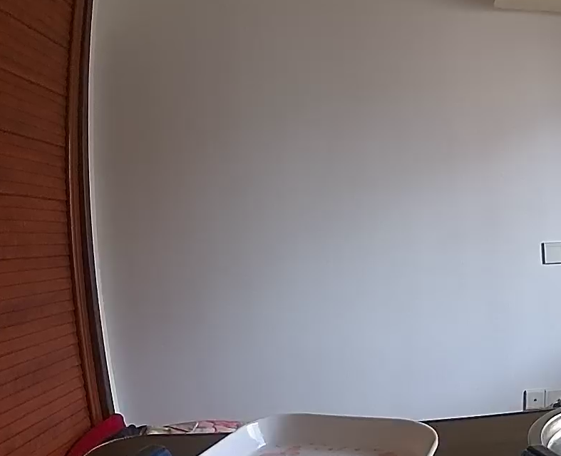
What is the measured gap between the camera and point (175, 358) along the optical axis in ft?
6.890

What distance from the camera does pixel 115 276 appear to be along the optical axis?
2.167m

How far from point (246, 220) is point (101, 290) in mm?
713

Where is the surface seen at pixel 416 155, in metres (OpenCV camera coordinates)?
(0.496, -0.279, 1.912)

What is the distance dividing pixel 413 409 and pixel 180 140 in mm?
1411

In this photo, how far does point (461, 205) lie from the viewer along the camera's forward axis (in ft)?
6.133

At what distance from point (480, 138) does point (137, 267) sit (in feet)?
4.739

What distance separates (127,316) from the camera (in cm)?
215.0

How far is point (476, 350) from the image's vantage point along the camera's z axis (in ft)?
6.027

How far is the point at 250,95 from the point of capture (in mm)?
2062

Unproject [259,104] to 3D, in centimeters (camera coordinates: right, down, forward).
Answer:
(-9.0, -48.8, 205.3)

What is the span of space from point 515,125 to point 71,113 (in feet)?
4.972

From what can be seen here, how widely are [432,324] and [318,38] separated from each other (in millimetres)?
1194

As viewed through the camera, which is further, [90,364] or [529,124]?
[529,124]

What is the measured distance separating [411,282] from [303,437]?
1.613m

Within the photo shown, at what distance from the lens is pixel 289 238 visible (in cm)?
200.6

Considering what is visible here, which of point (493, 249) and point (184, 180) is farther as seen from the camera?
point (184, 180)

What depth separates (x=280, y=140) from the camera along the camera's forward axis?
2.028m

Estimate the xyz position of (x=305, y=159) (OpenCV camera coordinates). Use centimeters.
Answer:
(9.1, -26.1, 200.3)

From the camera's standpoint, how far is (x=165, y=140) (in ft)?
7.002

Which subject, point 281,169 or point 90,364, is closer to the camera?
point 90,364

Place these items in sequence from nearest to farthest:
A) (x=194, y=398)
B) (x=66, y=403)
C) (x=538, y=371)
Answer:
(x=66, y=403), (x=538, y=371), (x=194, y=398)

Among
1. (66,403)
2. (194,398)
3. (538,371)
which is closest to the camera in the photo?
(66,403)
